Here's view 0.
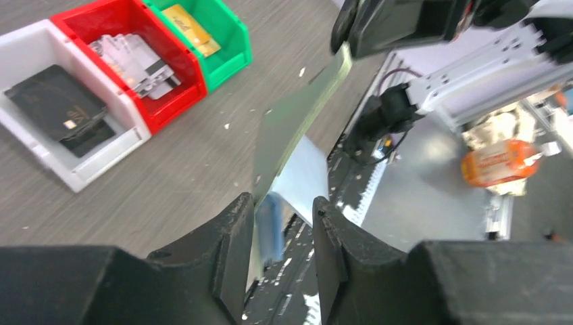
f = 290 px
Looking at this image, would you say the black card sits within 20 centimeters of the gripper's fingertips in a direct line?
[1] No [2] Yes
1

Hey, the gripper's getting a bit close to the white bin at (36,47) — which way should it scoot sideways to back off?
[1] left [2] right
2

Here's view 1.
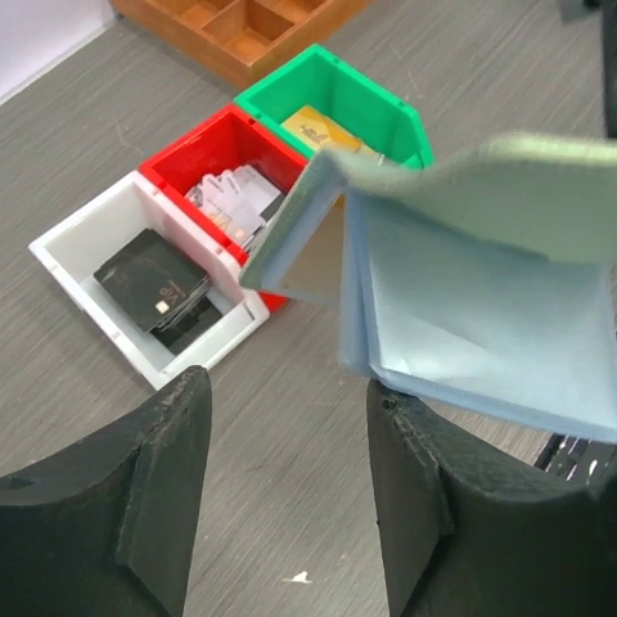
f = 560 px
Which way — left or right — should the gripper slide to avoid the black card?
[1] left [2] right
2

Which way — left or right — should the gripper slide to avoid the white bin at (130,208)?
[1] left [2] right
2

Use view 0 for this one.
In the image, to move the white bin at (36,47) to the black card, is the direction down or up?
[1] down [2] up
1

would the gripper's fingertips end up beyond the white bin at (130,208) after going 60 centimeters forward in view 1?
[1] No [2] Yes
2

